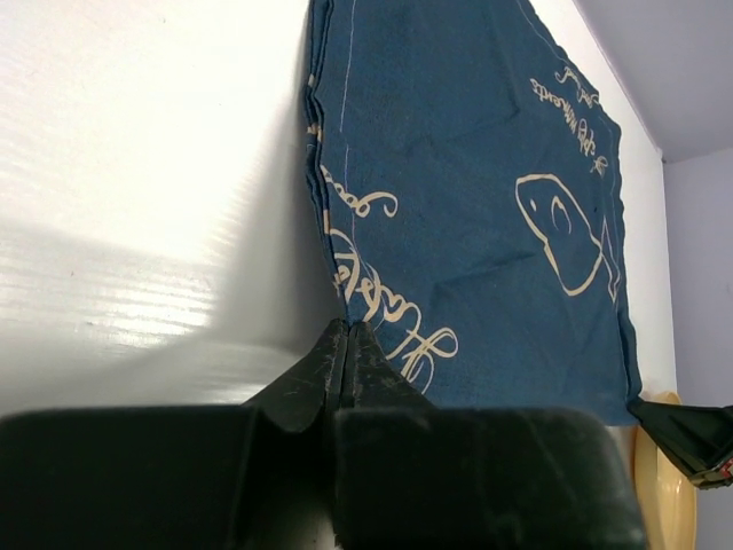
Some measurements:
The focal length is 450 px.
What is the lateral distance, with direction, from the gripper tips to the blue cloth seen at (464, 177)?
1) left 65 millimetres
2) right 65 millimetres
Answer: 2)
